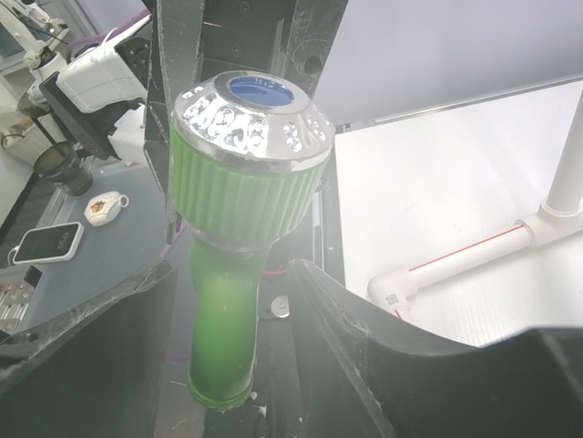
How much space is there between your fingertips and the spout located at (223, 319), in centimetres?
4 cm
